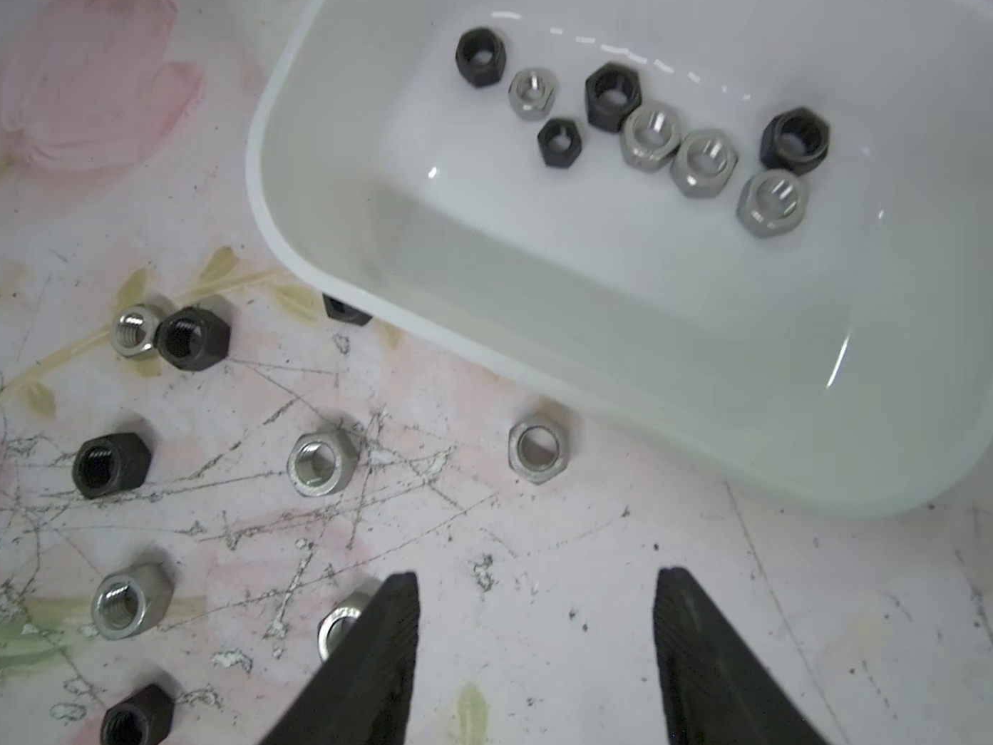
### If the end effector travels 4 inches straight along where it's pointed, does it stop short of the silver nut located at (132, 598)?
[a] No
[b] Yes
[a] No

### tool tip to the matte black hexagonal nut located at (108, 462), distance please
[a] 5 inches
[b] 9 inches
[b] 9 inches

### Does the end effector have to travel left to line up with the silver nut located at (132, 598)?
[a] Yes
[b] No
[a] Yes

